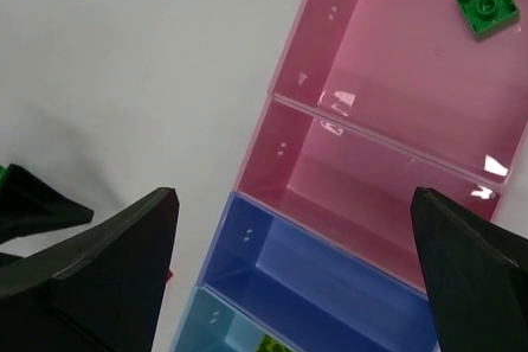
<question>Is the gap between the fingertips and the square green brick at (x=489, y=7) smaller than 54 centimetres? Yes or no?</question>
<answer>Yes</answer>
